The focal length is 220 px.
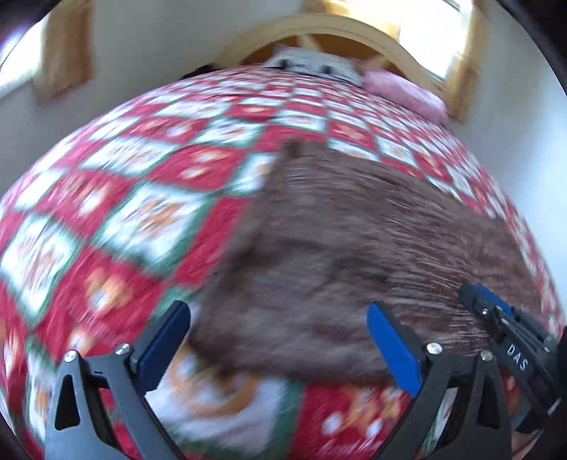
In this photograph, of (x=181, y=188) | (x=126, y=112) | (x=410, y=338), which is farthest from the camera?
(x=126, y=112)

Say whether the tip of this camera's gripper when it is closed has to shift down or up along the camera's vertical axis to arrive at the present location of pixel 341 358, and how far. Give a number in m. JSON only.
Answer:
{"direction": "down", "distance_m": 0.031}

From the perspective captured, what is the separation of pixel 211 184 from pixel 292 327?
150mm

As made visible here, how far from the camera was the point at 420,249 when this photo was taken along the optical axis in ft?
0.546

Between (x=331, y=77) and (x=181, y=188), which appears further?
(x=331, y=77)

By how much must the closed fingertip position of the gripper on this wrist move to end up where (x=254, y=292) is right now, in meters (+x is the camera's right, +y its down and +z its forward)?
(-0.013, -0.004, -0.005)

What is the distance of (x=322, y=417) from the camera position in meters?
0.083

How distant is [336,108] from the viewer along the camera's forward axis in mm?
483

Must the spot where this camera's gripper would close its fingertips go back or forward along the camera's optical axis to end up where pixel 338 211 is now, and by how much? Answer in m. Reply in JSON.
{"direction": "forward", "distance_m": 0.046}

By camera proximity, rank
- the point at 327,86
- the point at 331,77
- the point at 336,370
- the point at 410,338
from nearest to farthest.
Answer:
the point at 410,338 < the point at 336,370 < the point at 327,86 < the point at 331,77

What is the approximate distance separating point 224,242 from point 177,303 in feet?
0.212

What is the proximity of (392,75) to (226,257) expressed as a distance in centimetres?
155.1

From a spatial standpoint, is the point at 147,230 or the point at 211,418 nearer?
the point at 211,418

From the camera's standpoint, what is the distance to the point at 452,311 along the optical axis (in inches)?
5.12

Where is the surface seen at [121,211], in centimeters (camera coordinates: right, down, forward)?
(-14.1, -2.7, 15.8)

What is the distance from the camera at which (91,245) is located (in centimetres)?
12.9

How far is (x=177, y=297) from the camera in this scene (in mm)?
119

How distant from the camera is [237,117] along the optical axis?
323 millimetres

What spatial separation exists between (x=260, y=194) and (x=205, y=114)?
0.269 meters

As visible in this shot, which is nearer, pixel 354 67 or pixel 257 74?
pixel 257 74

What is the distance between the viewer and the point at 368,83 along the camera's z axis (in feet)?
3.157

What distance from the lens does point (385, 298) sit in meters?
0.134

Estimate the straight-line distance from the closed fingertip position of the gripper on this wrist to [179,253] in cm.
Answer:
7.3

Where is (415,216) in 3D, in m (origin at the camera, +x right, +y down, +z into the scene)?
(0.147, -0.025, 0.194)

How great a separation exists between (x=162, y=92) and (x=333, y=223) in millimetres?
667

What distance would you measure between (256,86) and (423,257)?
690 mm

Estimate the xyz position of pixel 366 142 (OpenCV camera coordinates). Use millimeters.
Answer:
(156, -172, 327)
